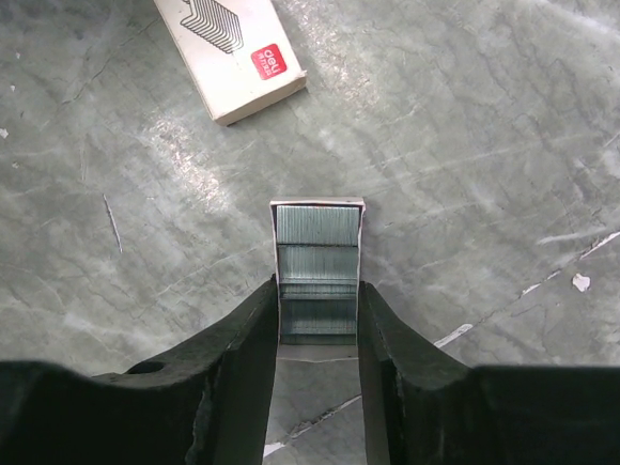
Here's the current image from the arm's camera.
The small white box near (226, 30) lies to the gripper's left.
Looking down the gripper's axis, the fingertips are behind the small white box near (226, 30) by 4.3 cm.
